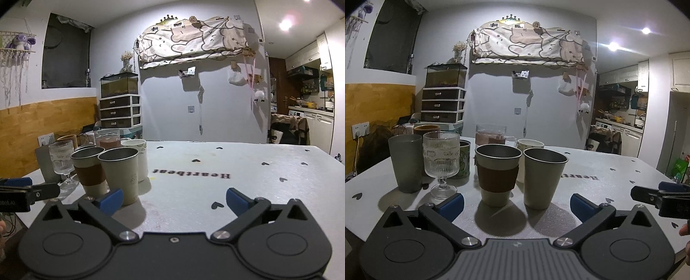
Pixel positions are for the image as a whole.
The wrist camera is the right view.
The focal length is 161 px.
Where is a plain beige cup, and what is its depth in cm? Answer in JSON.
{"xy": [542, 179], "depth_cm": 27.8}
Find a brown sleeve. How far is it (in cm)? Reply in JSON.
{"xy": [497, 176], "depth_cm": 26.7}
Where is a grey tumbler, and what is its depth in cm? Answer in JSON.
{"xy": [406, 162], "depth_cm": 26.4}
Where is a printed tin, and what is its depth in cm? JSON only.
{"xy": [463, 159], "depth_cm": 38.2}
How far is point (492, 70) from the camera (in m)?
1.234
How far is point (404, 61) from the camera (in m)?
1.054
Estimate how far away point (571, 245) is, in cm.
5.8
